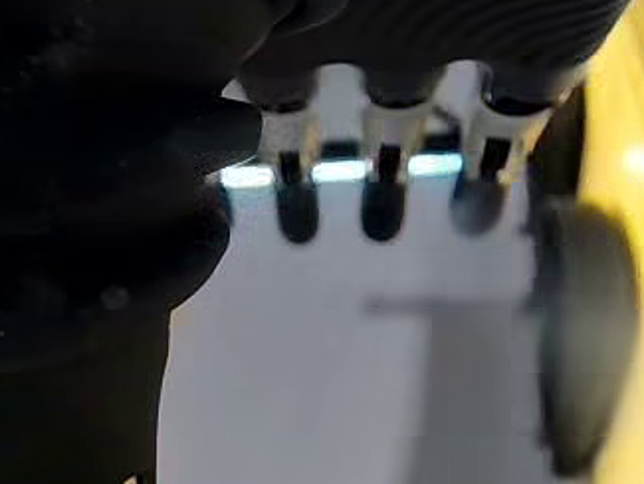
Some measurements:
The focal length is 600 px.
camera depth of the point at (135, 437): 8 centimetres
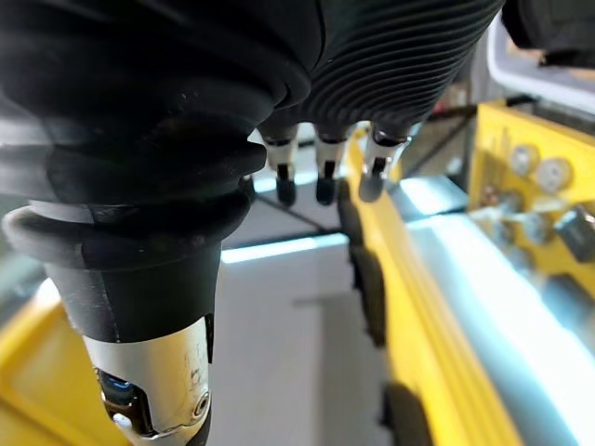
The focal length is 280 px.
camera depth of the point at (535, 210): 79 centimetres
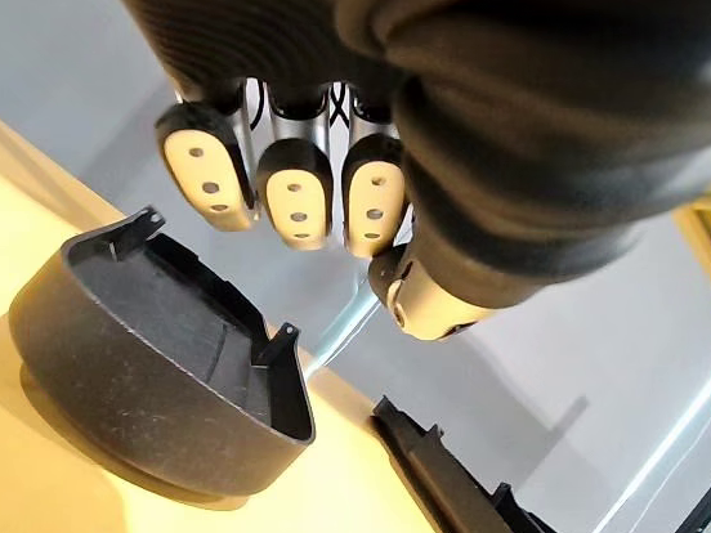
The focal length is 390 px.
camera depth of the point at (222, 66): 8 centimetres
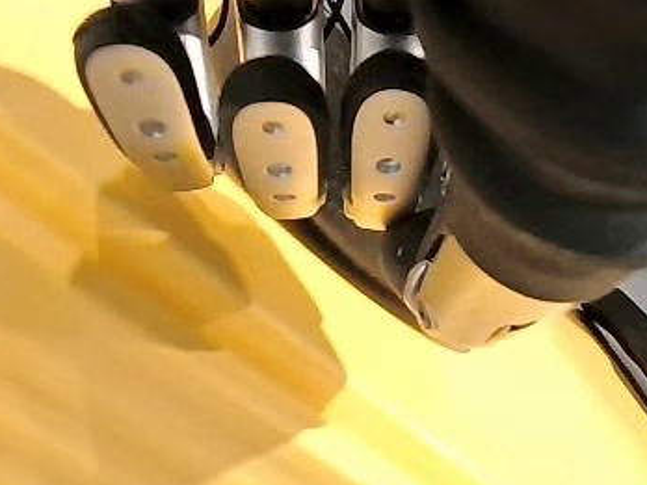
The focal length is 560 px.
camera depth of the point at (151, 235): 11 centimetres
